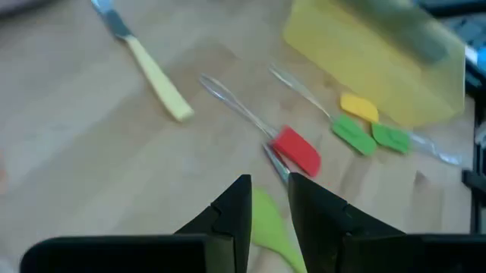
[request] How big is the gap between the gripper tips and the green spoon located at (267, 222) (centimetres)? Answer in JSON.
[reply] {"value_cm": 13.9}
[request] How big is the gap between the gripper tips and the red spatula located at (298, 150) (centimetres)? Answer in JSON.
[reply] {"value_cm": 17.1}
